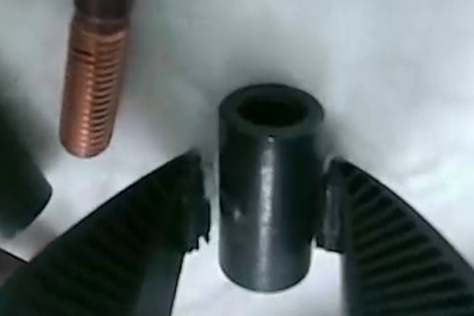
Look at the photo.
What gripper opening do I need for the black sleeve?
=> The real-world width of the black sleeve is close to 1.9 cm.
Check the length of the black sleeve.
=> The physical length of the black sleeve comes to roughly 4.0 cm.
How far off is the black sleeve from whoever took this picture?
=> The distance between the camera and the black sleeve comes out to 10.9 cm.
